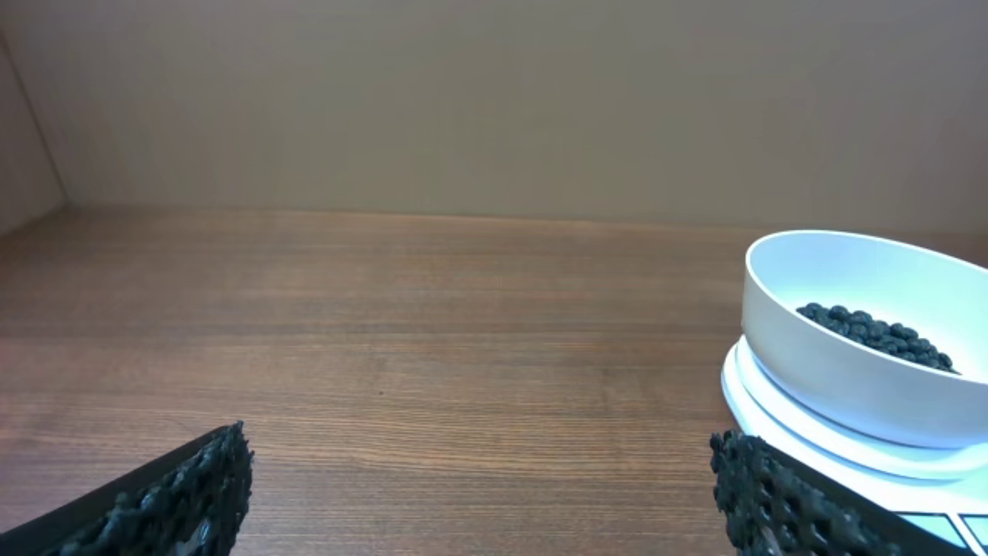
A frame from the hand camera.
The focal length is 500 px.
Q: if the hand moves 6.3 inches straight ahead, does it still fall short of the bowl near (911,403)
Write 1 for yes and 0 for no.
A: 0
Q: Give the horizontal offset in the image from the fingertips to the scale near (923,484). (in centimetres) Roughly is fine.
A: right by 23 centimetres
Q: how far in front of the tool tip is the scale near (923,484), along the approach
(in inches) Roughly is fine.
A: 5 inches
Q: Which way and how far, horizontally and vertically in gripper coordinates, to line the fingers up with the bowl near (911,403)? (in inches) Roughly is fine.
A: right by 8 inches, down by 3 inches
